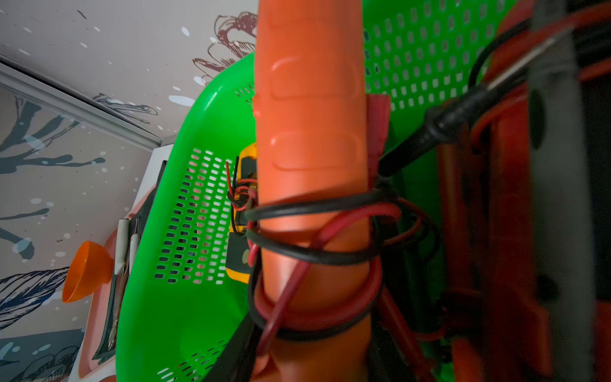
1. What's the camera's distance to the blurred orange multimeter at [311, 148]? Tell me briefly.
Close to 59 mm.
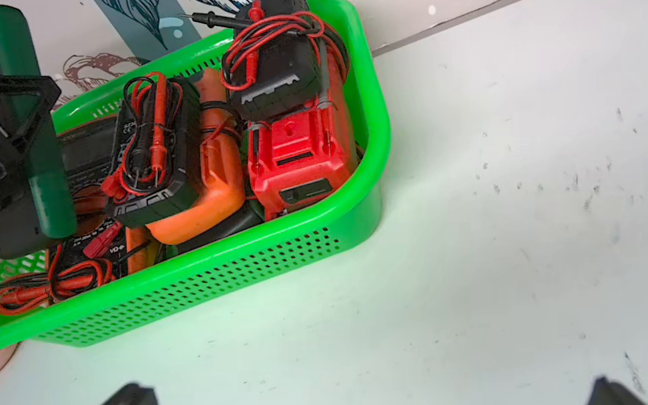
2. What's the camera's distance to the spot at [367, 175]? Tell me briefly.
Close to 289 mm.
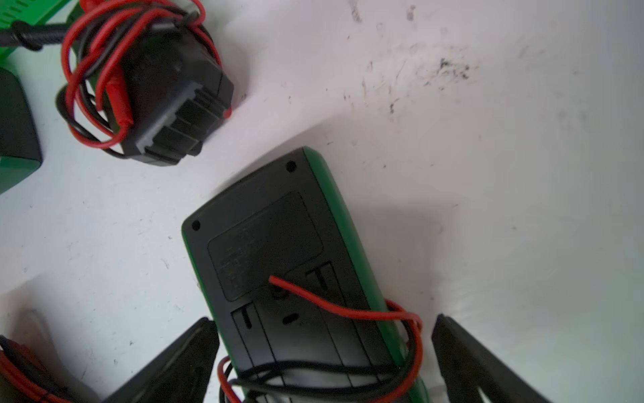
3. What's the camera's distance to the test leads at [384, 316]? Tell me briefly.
Close to 99 mm.
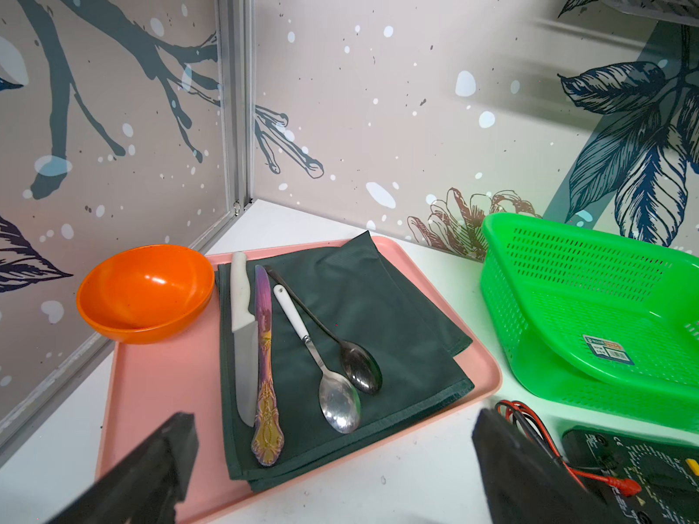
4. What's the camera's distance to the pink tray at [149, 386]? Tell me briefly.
Close to 258 mm.
